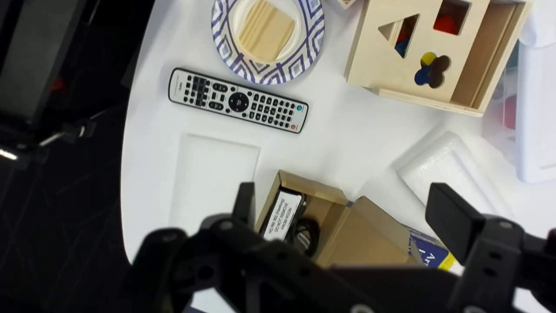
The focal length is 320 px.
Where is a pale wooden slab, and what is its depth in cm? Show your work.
Position in the image: (266, 33)
Edges: (245, 20), (284, 46)
Size in pixels = sqrt((284 - 245)^2 + (46 - 20)^2) = 47 px
Physical size: about 6.4 cm
Depth = focal length * physical size / size in pixels = 320 * 6.4 / 47 = 43.6 cm
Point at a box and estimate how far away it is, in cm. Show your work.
Position in the image: (373, 60)
Edges: (357, 28), (507, 59)
Size in pixels = sqrt((507 - 357)^2 + (59 - 28)^2) = 153 px
Physical size: about 17.2 cm
Depth = focal length * physical size / size in pixels = 320 * 17.2 / 153 = 36.0 cm
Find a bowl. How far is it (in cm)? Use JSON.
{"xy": [289, 70], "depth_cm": 45.1}
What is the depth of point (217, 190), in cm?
54.3
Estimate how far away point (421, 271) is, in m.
0.095
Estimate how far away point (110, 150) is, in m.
1.252
